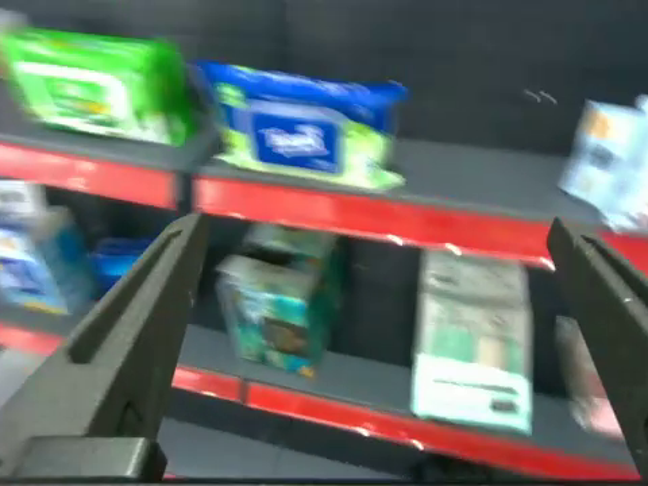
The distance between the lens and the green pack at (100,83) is 47.2 centimetres.
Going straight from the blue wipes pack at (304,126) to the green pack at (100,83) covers 23.7 centimetres.
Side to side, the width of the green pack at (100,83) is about 10.4 centimetres.
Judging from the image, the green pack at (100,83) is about 19.9 centimetres long.
